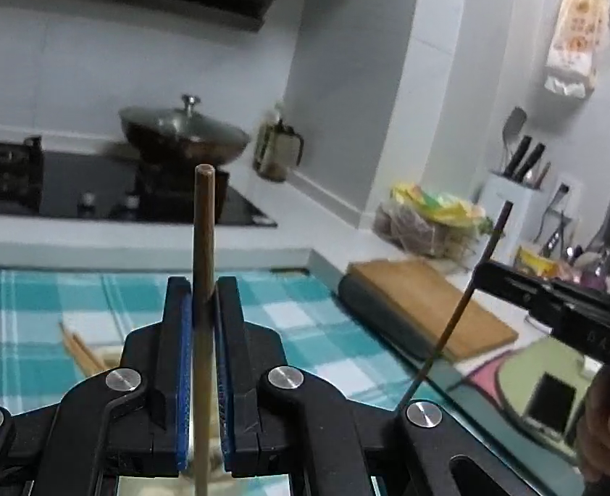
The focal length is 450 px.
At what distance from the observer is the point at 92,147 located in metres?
1.125

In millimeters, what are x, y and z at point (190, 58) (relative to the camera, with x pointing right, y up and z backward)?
(-321, 549, -1183)

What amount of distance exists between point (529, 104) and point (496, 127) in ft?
0.504

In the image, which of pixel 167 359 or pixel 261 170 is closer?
pixel 167 359

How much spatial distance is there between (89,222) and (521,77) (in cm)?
111.5

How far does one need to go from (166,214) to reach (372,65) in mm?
657

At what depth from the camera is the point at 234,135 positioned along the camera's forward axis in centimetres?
99.7

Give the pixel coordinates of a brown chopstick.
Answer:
(203, 233)

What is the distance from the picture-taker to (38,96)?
0.985 meters

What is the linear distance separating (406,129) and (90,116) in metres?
0.860

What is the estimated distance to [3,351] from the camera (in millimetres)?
464

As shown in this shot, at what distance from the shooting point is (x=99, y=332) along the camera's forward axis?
1.901ft

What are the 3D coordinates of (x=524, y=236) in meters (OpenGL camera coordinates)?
(0.565, 0.007, -1.044)

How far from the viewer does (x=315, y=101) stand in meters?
1.297

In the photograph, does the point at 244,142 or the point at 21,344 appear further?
the point at 244,142

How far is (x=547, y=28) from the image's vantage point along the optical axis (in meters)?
1.000

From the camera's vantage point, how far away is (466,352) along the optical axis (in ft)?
2.229

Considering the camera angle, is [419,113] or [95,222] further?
[419,113]
